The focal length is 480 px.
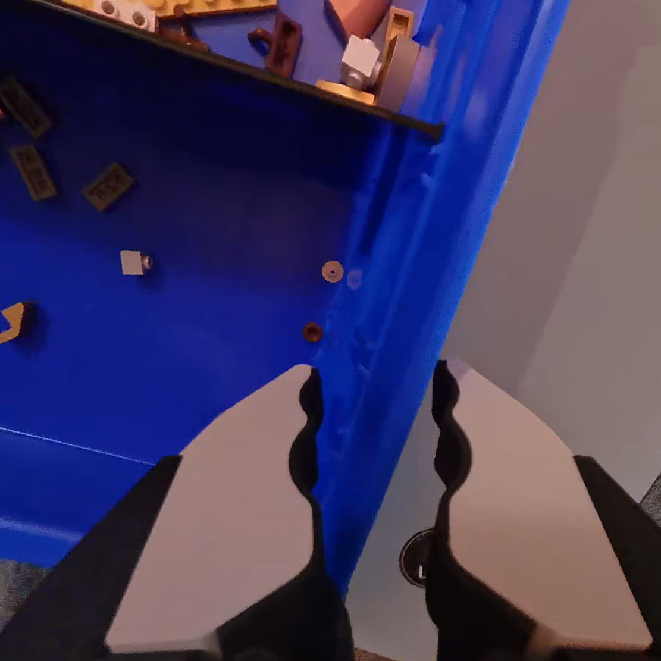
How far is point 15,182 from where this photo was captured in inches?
7.33

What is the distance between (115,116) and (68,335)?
0.08 m

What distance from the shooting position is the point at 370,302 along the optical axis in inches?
5.41

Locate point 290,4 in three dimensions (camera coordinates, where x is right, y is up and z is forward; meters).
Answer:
(-0.011, 0.102, 0.178)

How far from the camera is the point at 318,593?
70 millimetres

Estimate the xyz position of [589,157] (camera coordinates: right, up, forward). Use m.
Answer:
(0.099, 0.062, 0.182)

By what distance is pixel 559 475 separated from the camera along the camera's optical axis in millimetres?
80

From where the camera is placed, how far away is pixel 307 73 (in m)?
0.18

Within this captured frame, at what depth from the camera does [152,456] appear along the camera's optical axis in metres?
0.20

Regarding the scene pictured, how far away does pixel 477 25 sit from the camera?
116 mm

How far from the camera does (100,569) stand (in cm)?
7.0

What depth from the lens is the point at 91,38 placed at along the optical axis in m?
0.17

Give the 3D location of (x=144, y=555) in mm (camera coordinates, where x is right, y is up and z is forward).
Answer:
(-28, -35, 72)
